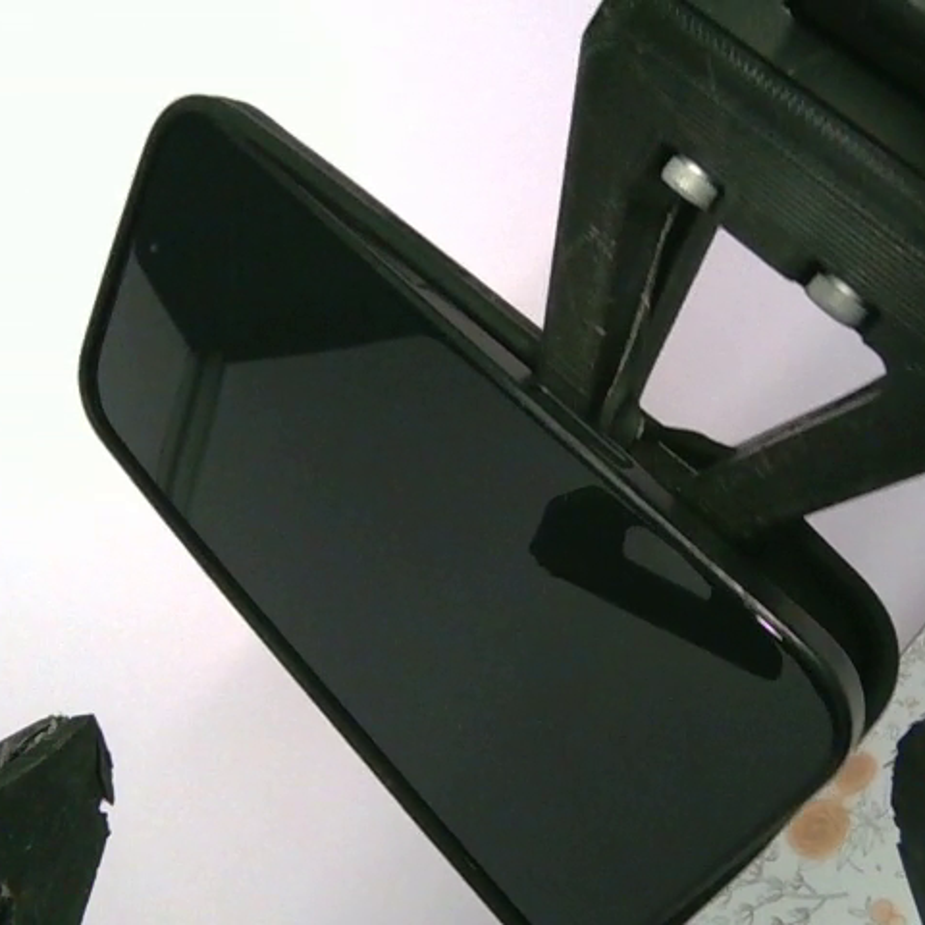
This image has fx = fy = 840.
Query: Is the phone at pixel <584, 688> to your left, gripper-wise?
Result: No.
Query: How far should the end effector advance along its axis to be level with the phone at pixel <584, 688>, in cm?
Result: 2.2 centimetres.
